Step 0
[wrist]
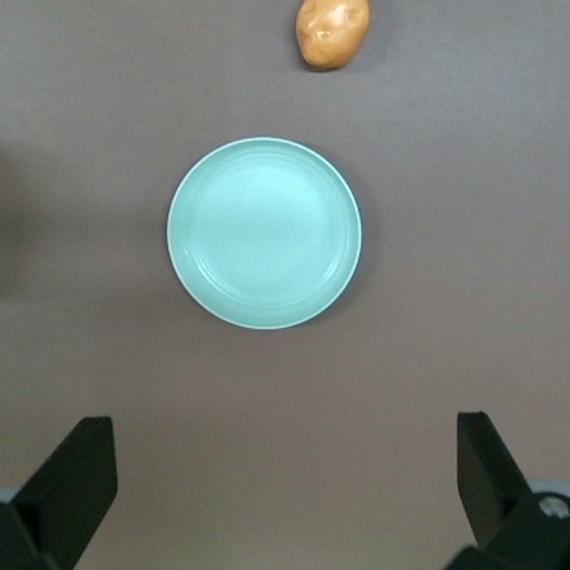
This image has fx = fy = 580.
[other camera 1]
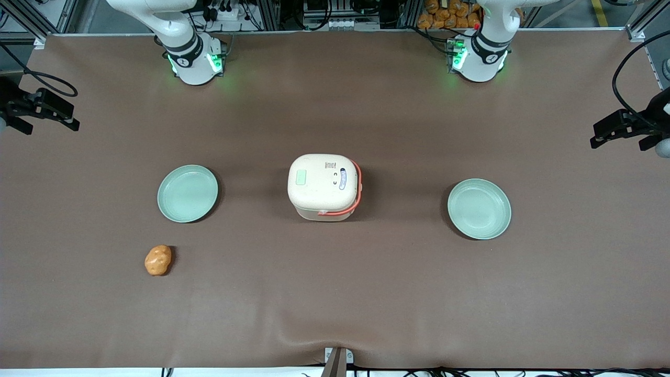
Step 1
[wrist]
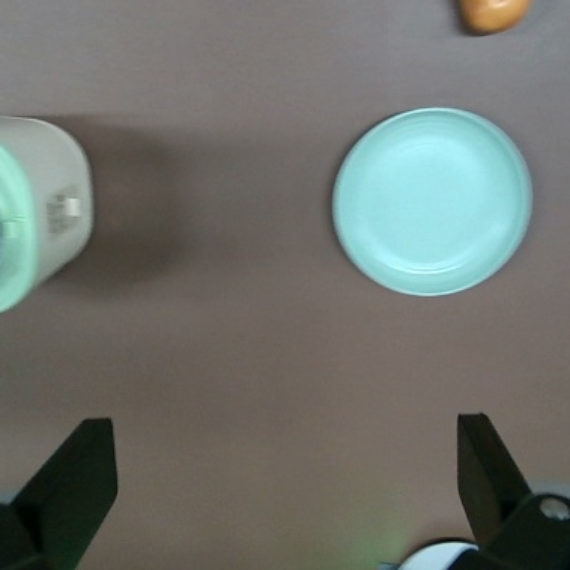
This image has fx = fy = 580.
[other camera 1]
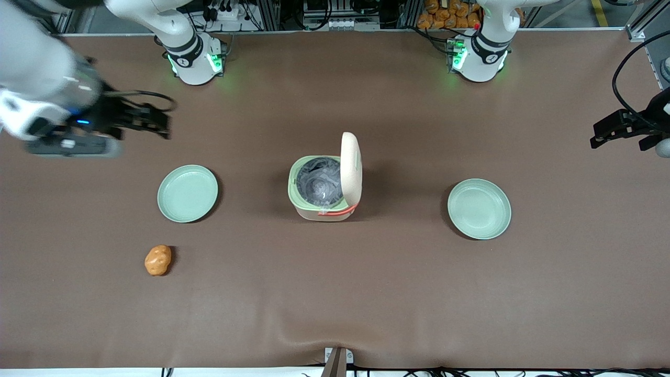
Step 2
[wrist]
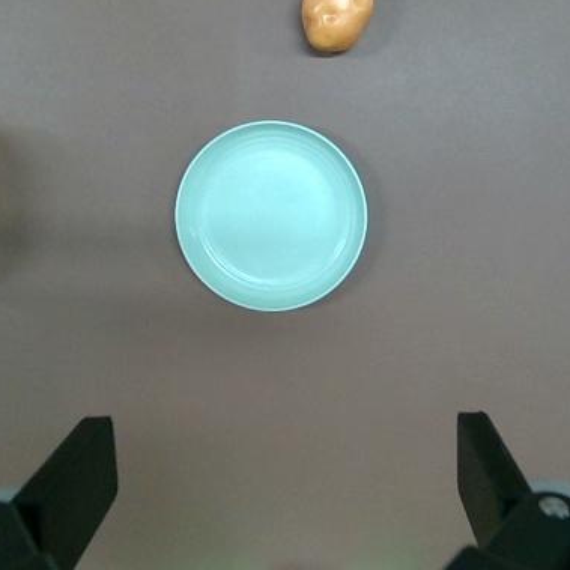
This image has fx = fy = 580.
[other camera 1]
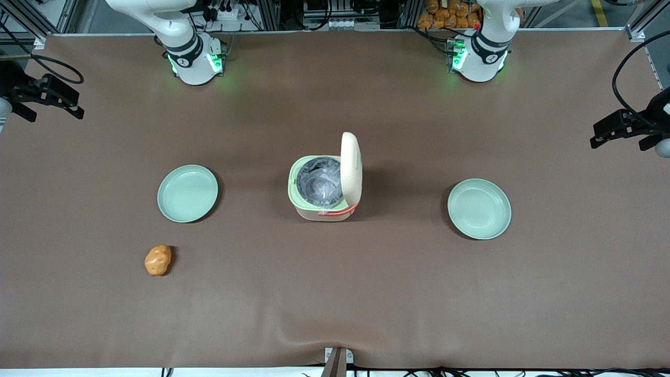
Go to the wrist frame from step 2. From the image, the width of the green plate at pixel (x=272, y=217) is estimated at 20 centimeters.
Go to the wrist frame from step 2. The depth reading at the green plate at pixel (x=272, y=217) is 61 centimeters.
